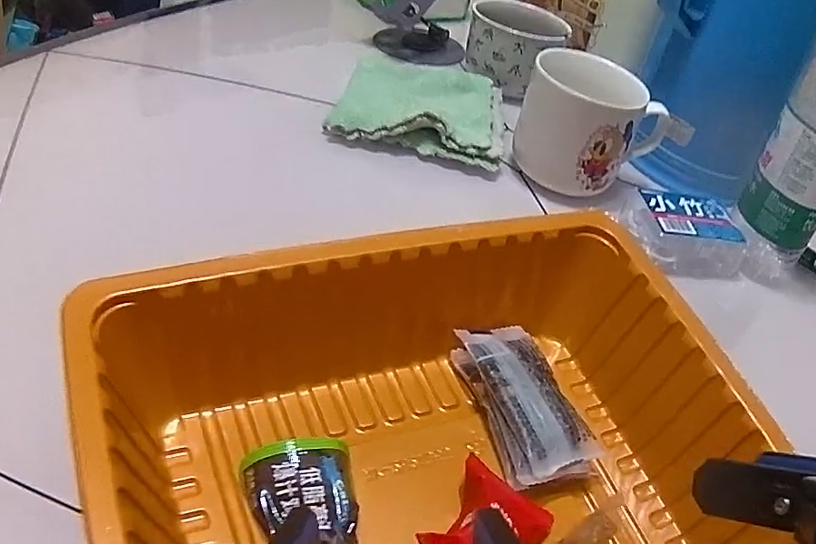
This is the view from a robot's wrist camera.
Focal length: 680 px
the green cloth width, estimated - 5in
distance from camera to the orange tray - 11in
